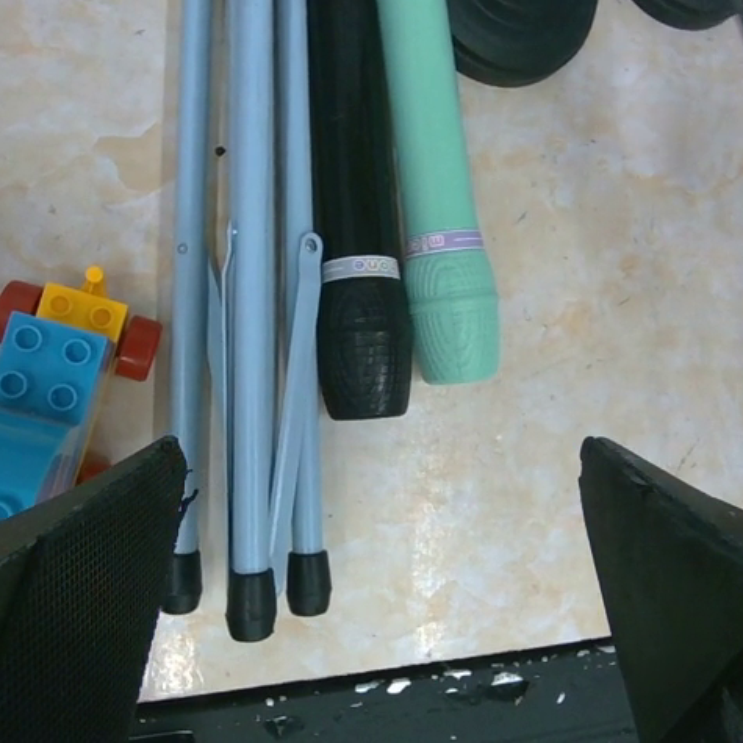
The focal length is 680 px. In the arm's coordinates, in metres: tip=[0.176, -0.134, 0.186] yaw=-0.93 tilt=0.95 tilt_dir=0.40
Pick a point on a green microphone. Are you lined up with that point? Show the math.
Green microphone: pixel (448, 269)
Where the gripper would land if lowered straight down: (280, 428)
Offset right in the picture ≈ 0.077 m
Offset up in the picture ≈ 0.070 m
Picture right, in the arm's axes = (cos(yaw), sin(yaw)) = (cos(-0.93), sin(-0.93)) = (0.598, -0.802)
Picture up, in the arm's axes = (-sin(yaw), cos(yaw)) = (0.802, 0.598)
Move = offset right * picture right + offset up * picture up = 0.077 * (0.598, -0.802) + 0.070 * (0.802, 0.598) = (0.102, -0.020) m
Goal = tip + move = (0.176, -0.134) + (0.102, -0.020) = (0.278, -0.154) m
Length of the move = sqrt(0.102^2 + (-0.020)^2) = 0.104 m
Lined up (within 0.02 m)? 0.104 >= 0.02, so no
